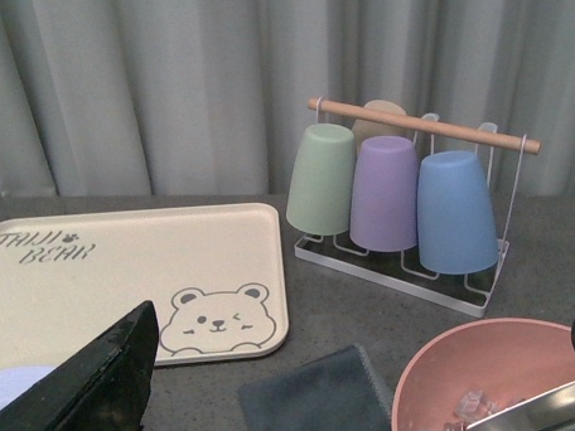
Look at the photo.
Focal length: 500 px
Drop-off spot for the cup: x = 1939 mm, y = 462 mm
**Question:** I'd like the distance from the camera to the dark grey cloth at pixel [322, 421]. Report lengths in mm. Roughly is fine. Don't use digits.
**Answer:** four hundred thirteen millimetres

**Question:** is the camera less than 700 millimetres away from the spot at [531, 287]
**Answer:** yep

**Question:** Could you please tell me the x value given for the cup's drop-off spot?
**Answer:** 1939 mm

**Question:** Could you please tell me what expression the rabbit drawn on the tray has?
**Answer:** The drawing is actually of a bear rather than a rabbit, and it is winking.

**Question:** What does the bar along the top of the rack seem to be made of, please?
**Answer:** The bar along the top of the rack seems to be made of wood.

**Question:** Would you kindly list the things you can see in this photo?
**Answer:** I can see a cream tray, a rack holding several cups, a pink bowl, a dark grey cloth, a grey curtain and parts of the gripper.

